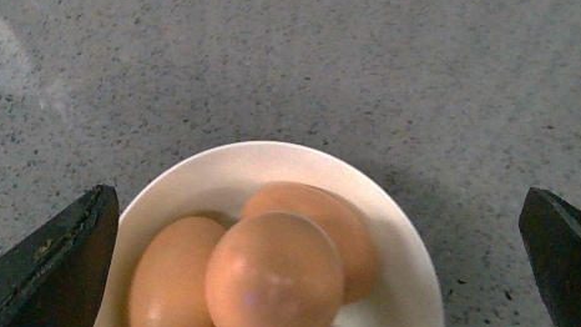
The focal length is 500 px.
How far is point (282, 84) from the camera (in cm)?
28.0
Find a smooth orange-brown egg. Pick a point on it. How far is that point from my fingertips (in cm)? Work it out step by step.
Where the fingertips would meet: pixel (310, 202), depth: about 10.0 cm
Smooth orange-brown egg: pixel (274, 268), depth: about 13.9 cm
Forward = object depth - fingertip depth = 13.9 - 10.0 = 3.9 cm
Right of the fingertips: about -0.7 cm
Down from the fingertips: about 2.7 cm
Distance = sqrt(forward^2 + right^2 + down^2) = sqrt(3.9^2 + (-0.7)^2 + 2.7^2) = 4.8 cm
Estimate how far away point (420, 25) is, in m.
0.320
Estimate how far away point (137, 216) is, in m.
0.180
